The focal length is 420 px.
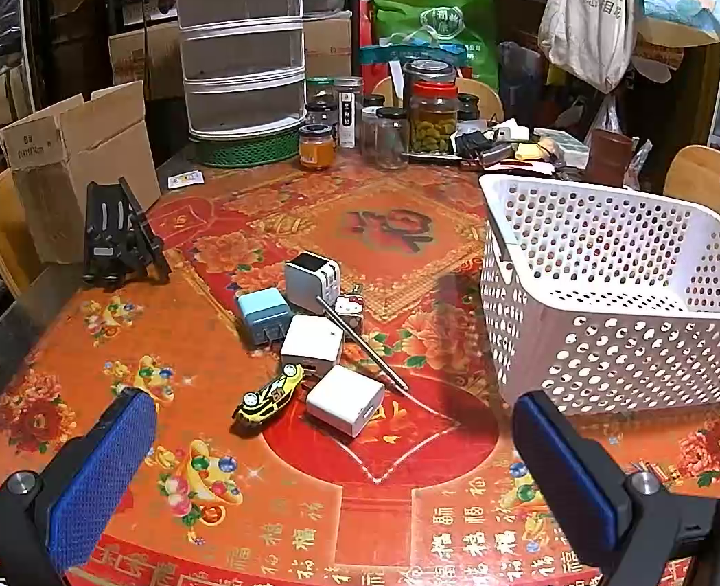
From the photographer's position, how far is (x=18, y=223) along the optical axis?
494 mm

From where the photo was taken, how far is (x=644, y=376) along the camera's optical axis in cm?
26.5

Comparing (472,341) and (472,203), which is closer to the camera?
(472,341)

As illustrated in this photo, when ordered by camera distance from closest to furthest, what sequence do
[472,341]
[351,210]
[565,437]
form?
[565,437]
[472,341]
[351,210]

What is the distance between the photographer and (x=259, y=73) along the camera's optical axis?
2.161 ft

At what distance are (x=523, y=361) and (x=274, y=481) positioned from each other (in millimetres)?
190

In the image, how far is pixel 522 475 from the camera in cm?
27.0

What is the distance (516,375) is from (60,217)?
52.9 cm

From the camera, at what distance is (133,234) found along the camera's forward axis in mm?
431

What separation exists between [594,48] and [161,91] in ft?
3.89

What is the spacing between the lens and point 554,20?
78.5 cm

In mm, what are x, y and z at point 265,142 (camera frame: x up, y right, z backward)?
(279, -173, -734)

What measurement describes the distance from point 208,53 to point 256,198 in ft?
0.96

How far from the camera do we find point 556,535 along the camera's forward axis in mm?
228

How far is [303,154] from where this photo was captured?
71.0cm

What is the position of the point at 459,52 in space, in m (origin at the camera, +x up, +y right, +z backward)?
(0.707, 0.307, -1.083)

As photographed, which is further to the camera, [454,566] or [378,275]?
[378,275]

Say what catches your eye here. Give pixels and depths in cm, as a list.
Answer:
- toy car (268,397): 29.0 cm
- empty white basket (622,311): 22.7 cm
